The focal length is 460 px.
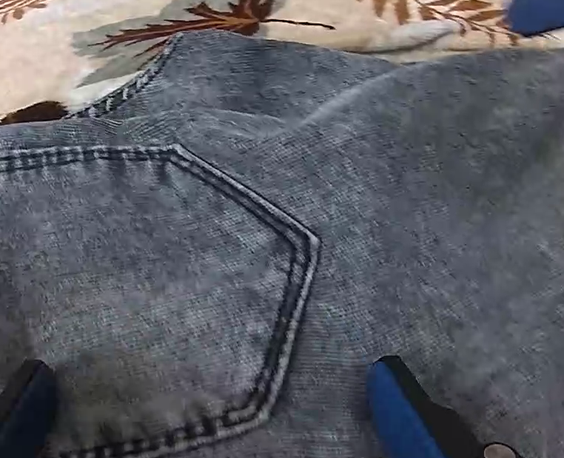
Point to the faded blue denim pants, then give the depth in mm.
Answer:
(360,217), 139 mm

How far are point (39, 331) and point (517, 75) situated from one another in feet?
0.71

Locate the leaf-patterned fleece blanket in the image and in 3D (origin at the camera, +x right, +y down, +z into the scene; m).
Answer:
(79, 9), at (-0.147, -0.169, 0.291)

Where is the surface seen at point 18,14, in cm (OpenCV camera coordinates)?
(-21.2, -18.4, 30.2)

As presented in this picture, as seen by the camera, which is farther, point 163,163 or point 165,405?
point 163,163

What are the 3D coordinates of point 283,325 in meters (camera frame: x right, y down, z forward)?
(0.001, 0.025, 0.117)

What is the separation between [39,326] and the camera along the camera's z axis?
108 millimetres

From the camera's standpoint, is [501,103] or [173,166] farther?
[501,103]

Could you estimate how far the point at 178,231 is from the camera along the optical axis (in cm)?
13.1

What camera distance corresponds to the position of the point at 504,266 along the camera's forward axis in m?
0.13

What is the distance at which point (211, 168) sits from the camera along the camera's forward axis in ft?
0.47

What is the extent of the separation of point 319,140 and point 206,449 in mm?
104

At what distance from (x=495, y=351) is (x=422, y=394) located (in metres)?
0.04

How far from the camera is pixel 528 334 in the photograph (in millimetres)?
114

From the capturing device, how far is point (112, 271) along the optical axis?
0.12 metres

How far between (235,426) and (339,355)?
1.26 inches

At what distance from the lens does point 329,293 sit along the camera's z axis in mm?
124

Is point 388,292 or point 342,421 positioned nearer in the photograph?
point 342,421

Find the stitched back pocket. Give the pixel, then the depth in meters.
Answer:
[101, 298], 0.116 meters

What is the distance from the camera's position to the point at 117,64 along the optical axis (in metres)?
0.23
